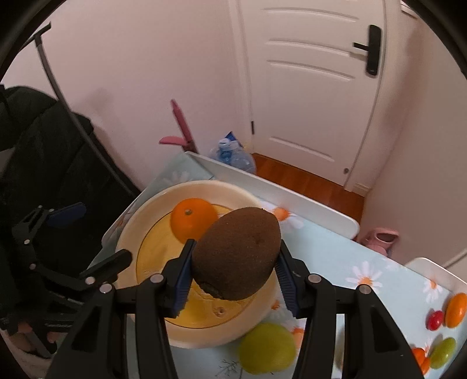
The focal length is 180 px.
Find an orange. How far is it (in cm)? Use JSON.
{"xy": [193, 220], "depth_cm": 18.4}
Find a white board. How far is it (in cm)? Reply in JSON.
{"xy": [277, 192], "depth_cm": 21.4}
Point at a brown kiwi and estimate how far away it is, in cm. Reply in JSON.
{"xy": [236, 256], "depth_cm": 8.6}
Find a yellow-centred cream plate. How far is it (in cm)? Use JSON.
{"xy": [128, 242], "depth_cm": 19.9}
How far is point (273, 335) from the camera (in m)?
0.11
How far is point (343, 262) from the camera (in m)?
0.17
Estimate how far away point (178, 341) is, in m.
0.12
